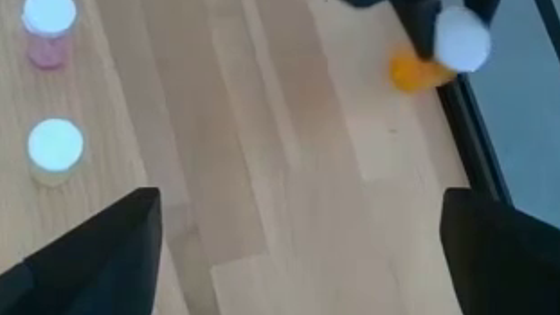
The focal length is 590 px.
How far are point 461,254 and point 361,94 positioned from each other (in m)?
0.398

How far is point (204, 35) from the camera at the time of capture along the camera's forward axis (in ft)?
1.469

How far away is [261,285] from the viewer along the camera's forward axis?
42.2 centimetres

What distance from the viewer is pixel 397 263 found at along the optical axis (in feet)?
1.536

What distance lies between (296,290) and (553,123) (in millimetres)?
1553

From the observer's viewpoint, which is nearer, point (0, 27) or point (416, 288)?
point (0, 27)

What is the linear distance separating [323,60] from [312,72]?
16 millimetres

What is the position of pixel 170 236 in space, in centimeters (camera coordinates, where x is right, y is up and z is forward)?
(-7.6, -5.4, 40.4)

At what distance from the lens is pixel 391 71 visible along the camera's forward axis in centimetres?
50.2

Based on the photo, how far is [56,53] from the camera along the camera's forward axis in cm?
32.9

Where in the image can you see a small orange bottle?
(422,71)

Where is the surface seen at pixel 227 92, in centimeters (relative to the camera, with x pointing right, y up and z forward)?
(-4.1, 5.0, 44.5)

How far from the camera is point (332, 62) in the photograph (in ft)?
1.601

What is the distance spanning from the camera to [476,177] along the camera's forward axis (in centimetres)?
50.5

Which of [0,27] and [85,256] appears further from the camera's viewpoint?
[0,27]

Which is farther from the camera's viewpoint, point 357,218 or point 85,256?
point 357,218

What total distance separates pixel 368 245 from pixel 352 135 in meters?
0.087

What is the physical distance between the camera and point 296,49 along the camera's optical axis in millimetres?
477
